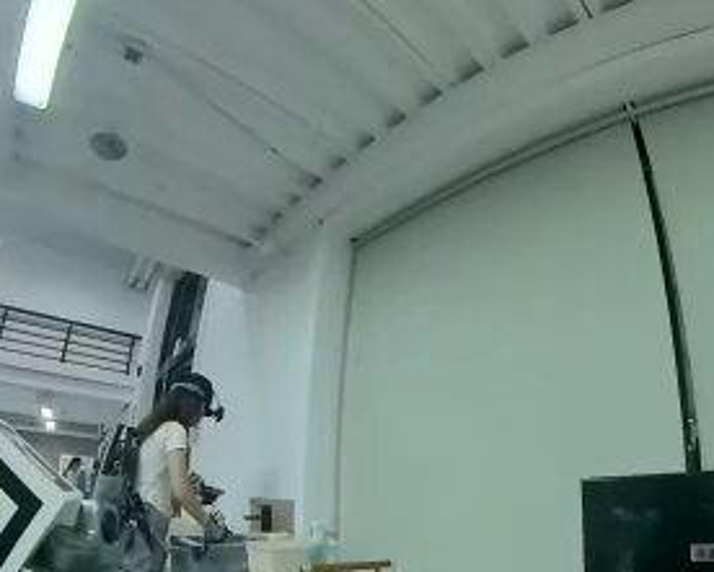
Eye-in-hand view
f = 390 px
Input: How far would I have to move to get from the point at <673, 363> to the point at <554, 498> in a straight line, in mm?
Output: 598 mm
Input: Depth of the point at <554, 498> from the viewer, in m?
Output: 1.011 m
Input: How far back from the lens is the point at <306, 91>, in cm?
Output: 210.4 cm
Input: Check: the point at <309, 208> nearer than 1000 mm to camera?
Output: no
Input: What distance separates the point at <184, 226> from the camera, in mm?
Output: 3025 mm
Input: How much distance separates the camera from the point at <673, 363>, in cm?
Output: 90.8 cm
